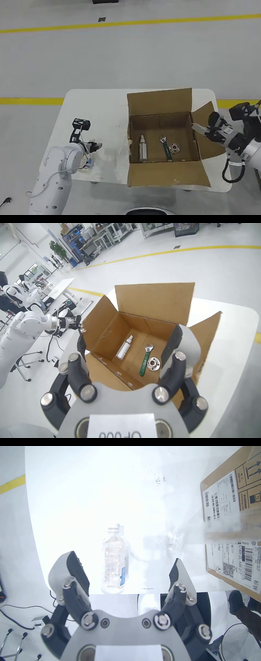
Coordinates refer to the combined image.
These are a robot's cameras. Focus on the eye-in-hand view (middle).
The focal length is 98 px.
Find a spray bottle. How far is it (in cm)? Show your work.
Position in the image: (124, 348)
Edge pixels: (118, 358), (132, 335)
Apparent size = sqrt((132 - 118)**2 + (358 - 335)**2) = 27 px
Real size ~ 13.9 cm
Depth = focal length * real size / apparent size = 98 * 13.9 / 27 = 50.5 cm
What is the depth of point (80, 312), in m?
2.285
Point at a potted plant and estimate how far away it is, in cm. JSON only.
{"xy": [58, 249], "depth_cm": 442.6}
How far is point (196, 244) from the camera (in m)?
1.680
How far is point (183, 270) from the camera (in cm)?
149.6
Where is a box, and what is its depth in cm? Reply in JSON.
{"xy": [152, 302], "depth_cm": 31.8}
